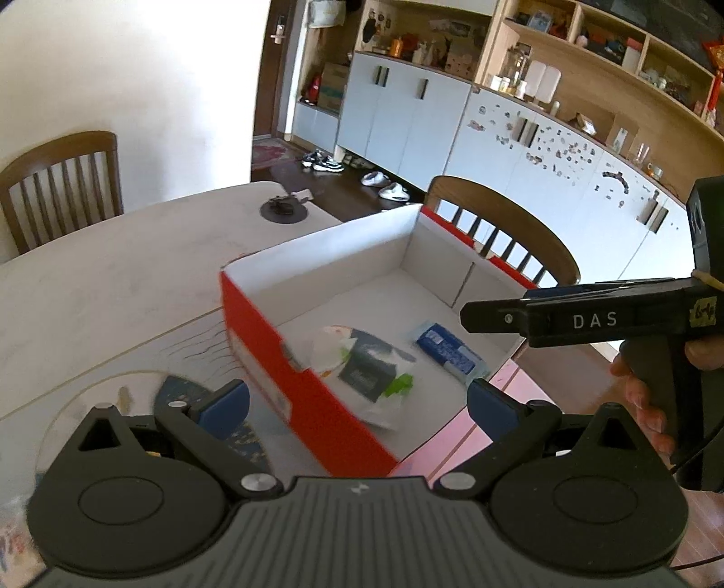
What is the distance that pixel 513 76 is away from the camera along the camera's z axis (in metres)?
1.587

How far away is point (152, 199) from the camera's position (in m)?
1.059

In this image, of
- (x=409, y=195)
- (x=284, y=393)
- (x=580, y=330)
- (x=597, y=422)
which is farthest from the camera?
(x=409, y=195)

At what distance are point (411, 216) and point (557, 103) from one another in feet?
6.055

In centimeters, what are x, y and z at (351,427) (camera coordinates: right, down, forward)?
(-0.5, 7.9, 20.2)

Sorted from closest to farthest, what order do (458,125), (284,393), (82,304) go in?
(284,393) < (82,304) < (458,125)

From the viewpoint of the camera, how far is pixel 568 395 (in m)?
1.389

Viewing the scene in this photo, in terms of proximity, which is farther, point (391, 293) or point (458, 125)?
point (458, 125)

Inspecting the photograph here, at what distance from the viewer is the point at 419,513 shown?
51 mm

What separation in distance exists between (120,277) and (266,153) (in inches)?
103.21

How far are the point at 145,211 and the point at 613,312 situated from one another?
629 mm

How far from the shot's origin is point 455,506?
2.03 inches

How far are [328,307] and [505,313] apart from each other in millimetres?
262

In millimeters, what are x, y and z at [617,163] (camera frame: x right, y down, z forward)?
(1279, -684, 1208)

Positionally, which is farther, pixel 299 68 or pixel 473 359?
pixel 299 68

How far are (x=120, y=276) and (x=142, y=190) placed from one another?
0.864m

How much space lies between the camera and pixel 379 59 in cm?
192.0

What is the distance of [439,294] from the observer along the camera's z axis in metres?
0.466

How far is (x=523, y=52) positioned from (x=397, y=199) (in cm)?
139.3

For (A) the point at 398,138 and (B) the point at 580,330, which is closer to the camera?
(B) the point at 580,330

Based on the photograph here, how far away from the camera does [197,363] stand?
32.1 centimetres

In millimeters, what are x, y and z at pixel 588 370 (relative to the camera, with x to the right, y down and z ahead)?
(1262, 380, 1531)

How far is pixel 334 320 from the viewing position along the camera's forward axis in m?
0.399
